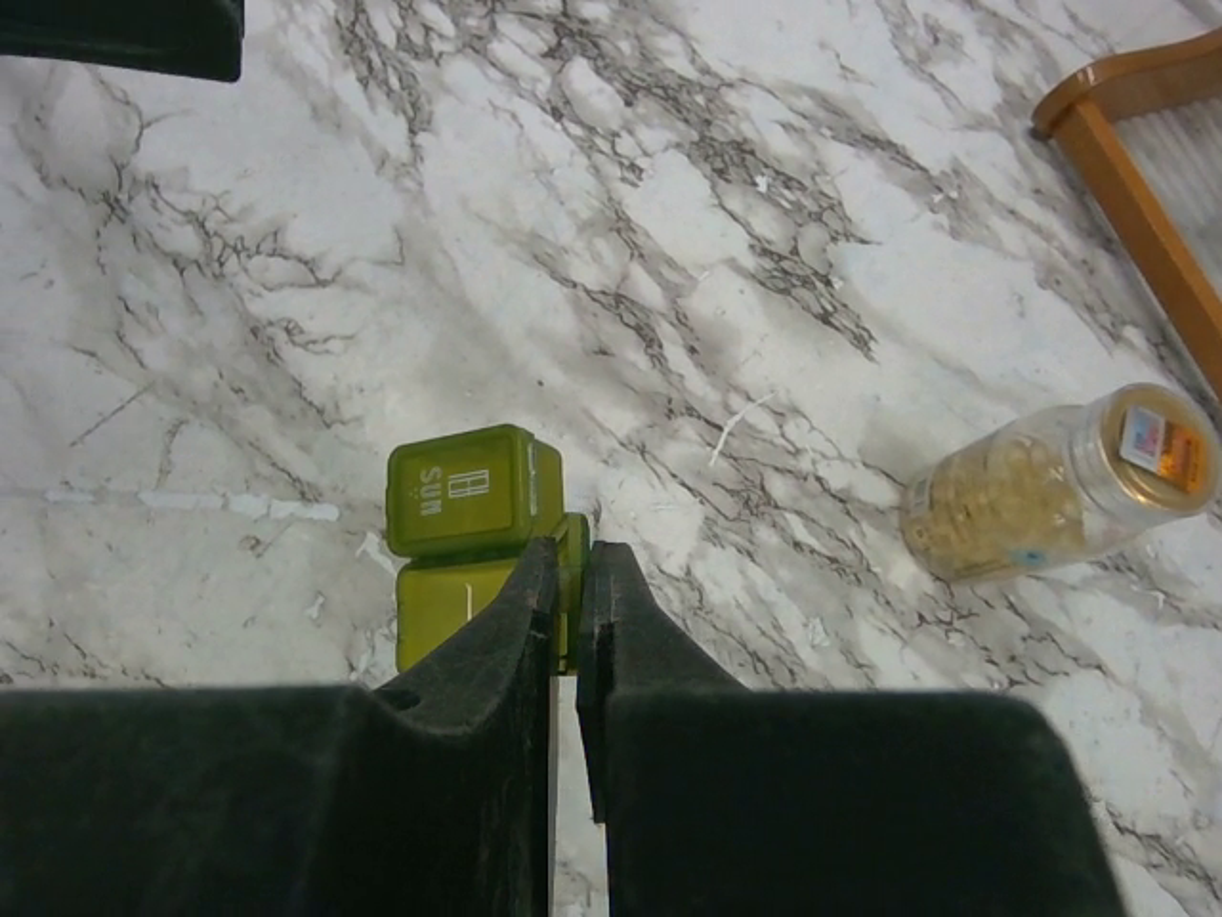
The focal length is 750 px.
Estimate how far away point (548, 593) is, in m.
0.113
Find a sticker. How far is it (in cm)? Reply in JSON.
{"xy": [1169, 449], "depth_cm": 20.4}
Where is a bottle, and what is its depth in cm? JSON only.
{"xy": [1066, 482], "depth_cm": 21.7}
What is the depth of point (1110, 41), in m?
0.401
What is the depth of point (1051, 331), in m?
0.333
